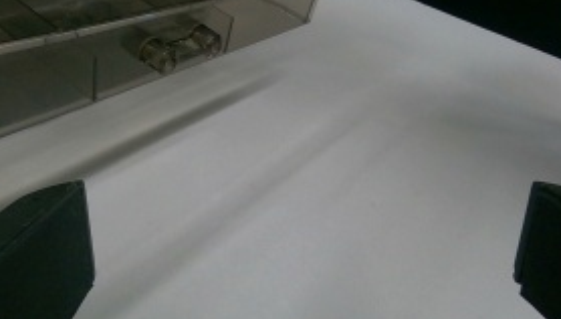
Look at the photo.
From the viewpoint of this photo, the spot at 101,196 is 21.0 centimetres away.
The real-world distance between the box @ 41,37 and the spot at 101,196 is approximately 10.0 centimetres.
Out of the box @ 41,37 and the spot at 360,257, the one further from the camera is the spot at 360,257.
